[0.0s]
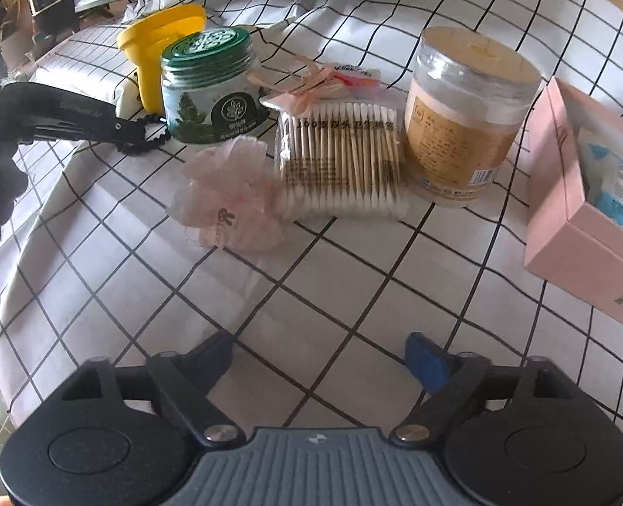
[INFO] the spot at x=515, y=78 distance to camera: 12.4 cm
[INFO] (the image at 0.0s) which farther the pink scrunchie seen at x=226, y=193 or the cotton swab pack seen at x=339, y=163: the cotton swab pack
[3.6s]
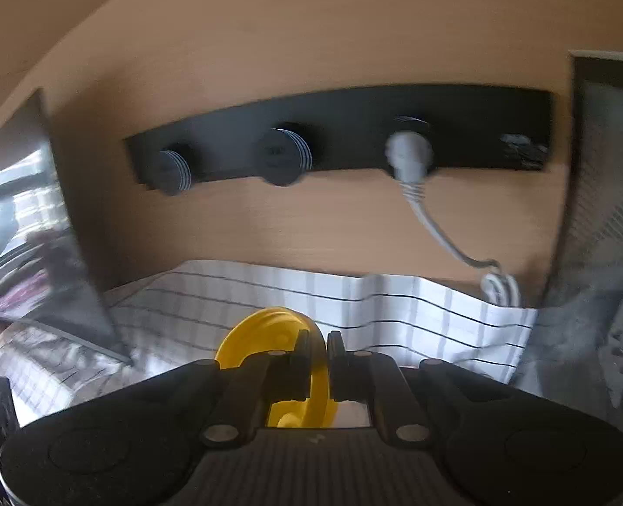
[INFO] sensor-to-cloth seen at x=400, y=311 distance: 39.3 cm
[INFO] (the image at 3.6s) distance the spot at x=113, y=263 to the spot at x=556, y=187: 67.4 cm
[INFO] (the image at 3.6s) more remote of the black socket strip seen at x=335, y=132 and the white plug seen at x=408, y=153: the black socket strip
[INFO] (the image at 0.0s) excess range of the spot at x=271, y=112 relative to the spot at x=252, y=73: 5.7 cm
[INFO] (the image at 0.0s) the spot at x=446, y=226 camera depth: 19.2 cm
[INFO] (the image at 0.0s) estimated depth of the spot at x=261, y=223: 16.7 cm
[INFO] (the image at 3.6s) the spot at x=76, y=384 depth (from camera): 45.0 cm
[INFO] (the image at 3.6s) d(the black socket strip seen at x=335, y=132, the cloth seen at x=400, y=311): 22.9 cm
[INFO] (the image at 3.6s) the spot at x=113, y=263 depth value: 52.3 cm
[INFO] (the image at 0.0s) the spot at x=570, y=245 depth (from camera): 14.1 cm
